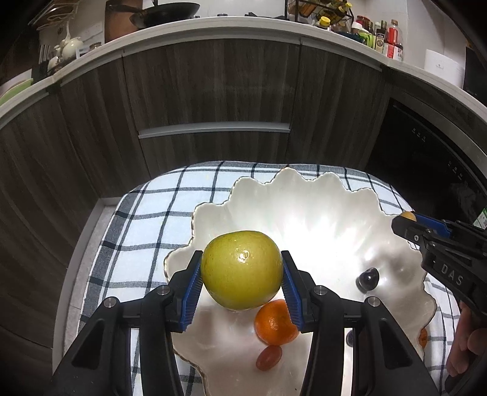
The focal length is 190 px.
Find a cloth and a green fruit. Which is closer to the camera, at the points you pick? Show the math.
Cloth: at (151, 220), depth ≈ 25.0 cm
Green fruit: at (240, 263), depth ≈ 8.5 cm
Comparison: 8.5 < 25.0
Closer to the camera: green fruit
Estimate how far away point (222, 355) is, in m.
0.12
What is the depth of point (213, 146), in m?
0.69
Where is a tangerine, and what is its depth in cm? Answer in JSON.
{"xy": [274, 327], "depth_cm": 13.1}
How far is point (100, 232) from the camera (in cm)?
78.0
